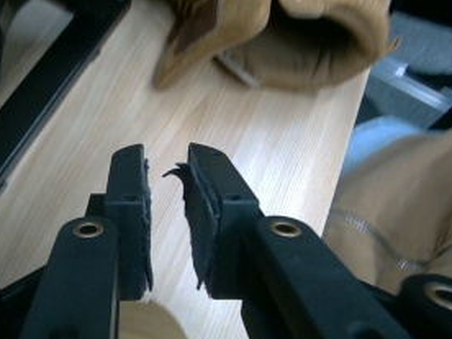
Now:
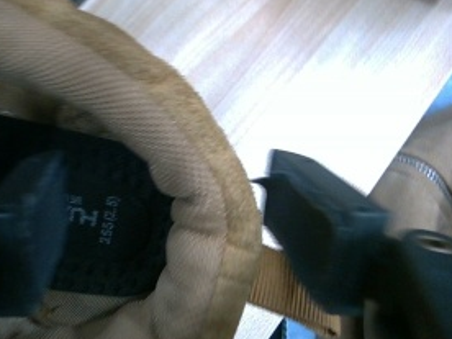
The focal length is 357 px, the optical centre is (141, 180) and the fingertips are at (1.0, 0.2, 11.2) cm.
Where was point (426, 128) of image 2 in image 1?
[348, 185]
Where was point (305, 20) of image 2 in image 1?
[219, 129]
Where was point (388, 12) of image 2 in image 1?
[283, 109]
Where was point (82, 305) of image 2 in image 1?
out of view
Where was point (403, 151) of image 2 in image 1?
[334, 208]
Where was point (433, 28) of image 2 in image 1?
[321, 116]
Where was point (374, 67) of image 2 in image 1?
[285, 157]
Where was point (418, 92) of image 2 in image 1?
[326, 169]
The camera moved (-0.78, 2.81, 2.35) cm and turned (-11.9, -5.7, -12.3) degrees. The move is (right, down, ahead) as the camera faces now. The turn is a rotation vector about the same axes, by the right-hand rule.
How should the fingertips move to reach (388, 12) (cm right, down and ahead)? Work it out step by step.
Same point in image 1: (283, 109)
Lens distortion: small
With the camera's turn undone = (283, 109) rotated by (11.9, 5.7, 12.3) degrees = (358, 63)
Shift in y = 63 - 12 = 51 px
Pixels from centre = 63 - 180 = -117 px
Depth = (focal length · move down - pixels from centre · move ahead) / shift = (357 · 2.81 - (-117) · 2.35) / 51 = (1003.17 - (-274.95)) / 51 = 1278.12 / 51 = 25.1 cm
Right of the camera ≈ 17.7 cm
Down from the camera ≈ -12.0 cm
From the fingertips = (right, down, depth) - fingertips = (17.7, -12.0, 25.1) - (1.0, 0.2, 11.2) = (16.7, -12.2, 13.9) cm
Is that point where the fingertips would close? no
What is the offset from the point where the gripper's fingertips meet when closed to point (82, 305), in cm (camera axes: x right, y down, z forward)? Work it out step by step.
Same point in image 1: out of view, so can't triangulate
Depth ≈ 15.8 cm
Right of the camera = (x - centre x) · depth / focal length = (82 - 141) · 15.8 / 357 = -2.6 cm
Down from the camera = (y - centre y) · depth / focal length = (305 - 180) · 15.8 / 357 = 5.5 cm
From the fingertips = (right, down, depth) - fingertips = (-2.6, 5.5, 15.8) - (1.0, 0.2, 11.2) = (-3.6, 5.3, 4.6) cm
Is that point where the fingertips would close? no
